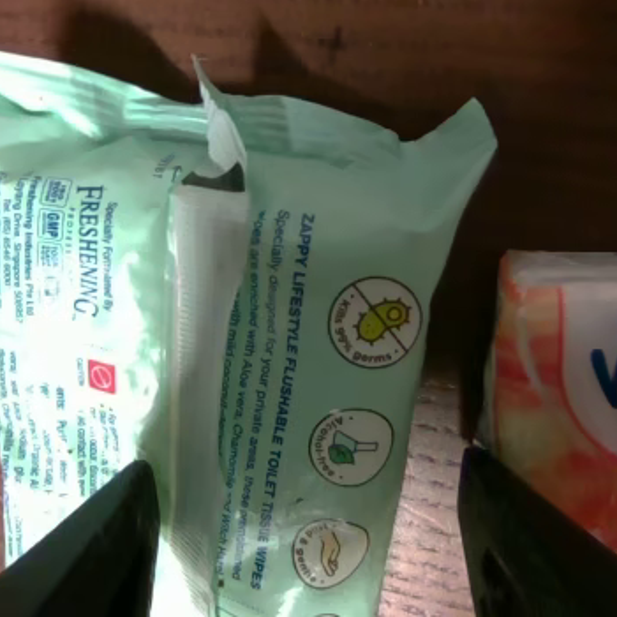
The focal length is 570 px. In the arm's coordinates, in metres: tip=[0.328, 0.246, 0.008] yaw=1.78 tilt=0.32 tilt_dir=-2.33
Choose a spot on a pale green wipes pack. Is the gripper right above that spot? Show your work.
Pale green wipes pack: at (279, 478)
Spot straight below the gripper: (294, 507)
Gap right in the image: about 0.000 m
Gap up in the image: about 0.010 m
Image right, in the arm's axes = (cos(yaw), sin(yaw)) = (cos(1.78), sin(1.78)) = (-0.208, 0.978)
Image up, in the arm's axes = (-sin(yaw), cos(yaw)) = (-0.978, -0.208)
Move = gap right * image right + gap up * image up = 0.000 * (-0.208, 0.978) + 0.010 * (-0.978, -0.208) = (-0.010, -0.002) m
New position = tip + move = (0.328, 0.246) + (-0.010, -0.002) = (0.318, 0.244) m
Length of the move = sqrt((-0.010)^2 + (-0.002)^2) = 0.010 m
Lined up (within 0.02 m)? 0.010 < 0.02, so yes
